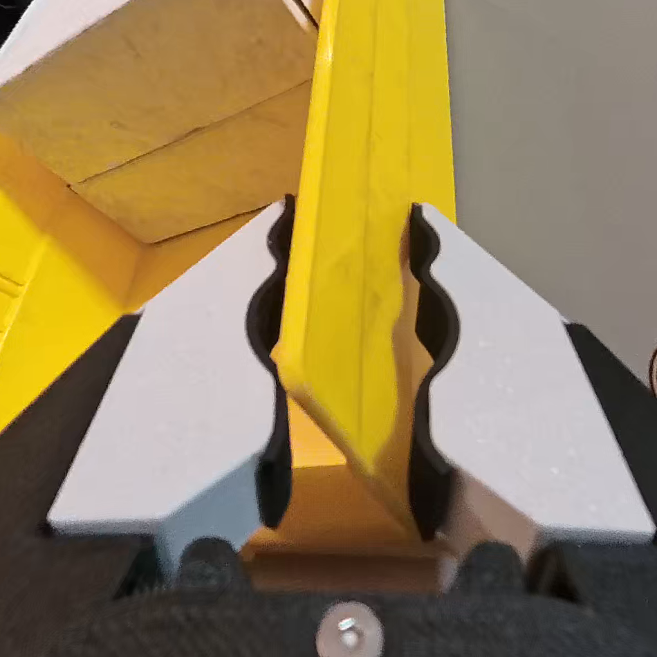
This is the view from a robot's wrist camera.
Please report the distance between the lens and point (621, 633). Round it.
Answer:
Around 5 cm
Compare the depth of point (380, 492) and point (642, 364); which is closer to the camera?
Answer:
Point (380, 492)
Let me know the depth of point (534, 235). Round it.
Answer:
Around 18 cm
